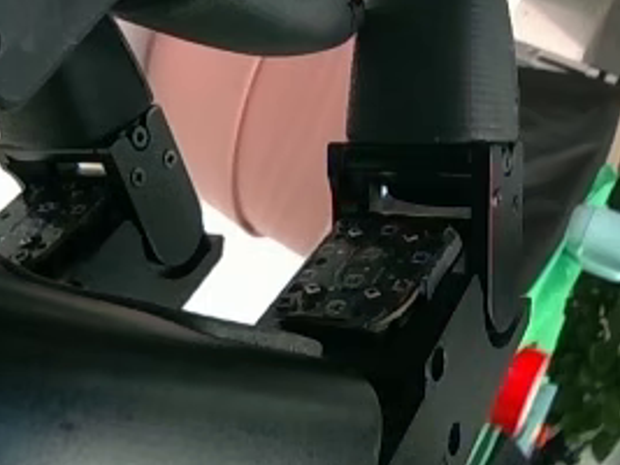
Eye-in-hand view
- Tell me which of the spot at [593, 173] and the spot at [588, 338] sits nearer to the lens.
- The closer one is the spot at [593, 173].
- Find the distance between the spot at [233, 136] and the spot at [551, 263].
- I get 32.3 inches.
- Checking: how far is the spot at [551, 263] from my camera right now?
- 43.1 inches.
